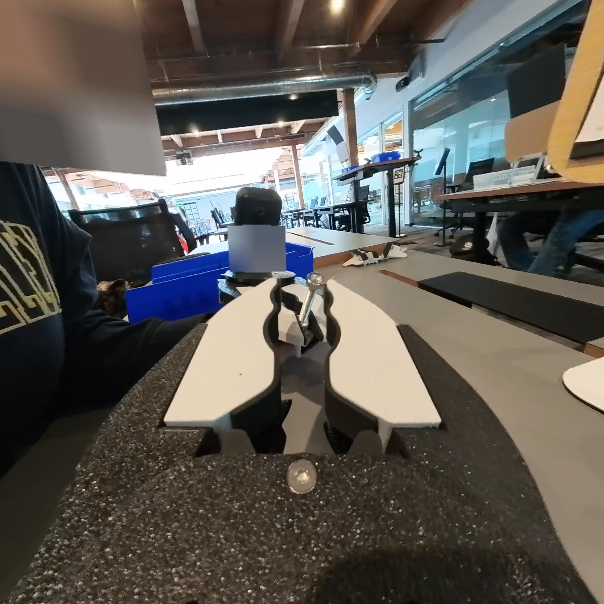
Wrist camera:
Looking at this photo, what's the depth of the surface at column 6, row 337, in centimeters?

19.8 centimeters

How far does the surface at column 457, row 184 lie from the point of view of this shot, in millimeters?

3995 millimeters

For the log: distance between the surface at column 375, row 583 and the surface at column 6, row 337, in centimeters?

29.0 centimeters

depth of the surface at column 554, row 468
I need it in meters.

0.151 meters

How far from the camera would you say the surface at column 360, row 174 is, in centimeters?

313.9 centimeters

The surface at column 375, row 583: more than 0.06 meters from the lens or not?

No

